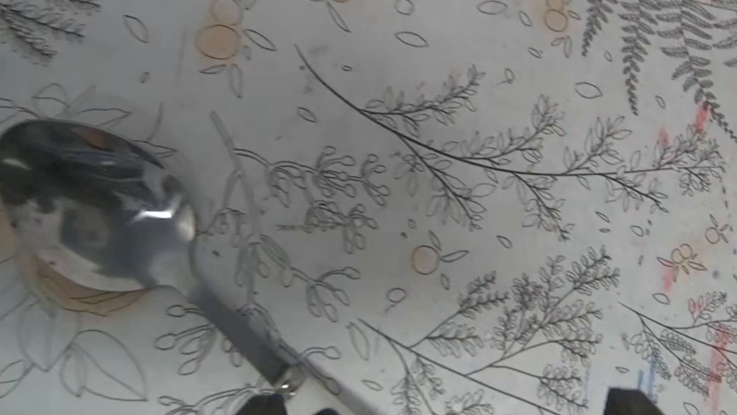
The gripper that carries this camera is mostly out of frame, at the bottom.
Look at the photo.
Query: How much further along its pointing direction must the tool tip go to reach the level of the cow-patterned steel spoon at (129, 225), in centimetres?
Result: 4.4
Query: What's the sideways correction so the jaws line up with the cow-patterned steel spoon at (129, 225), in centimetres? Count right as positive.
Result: -8.3
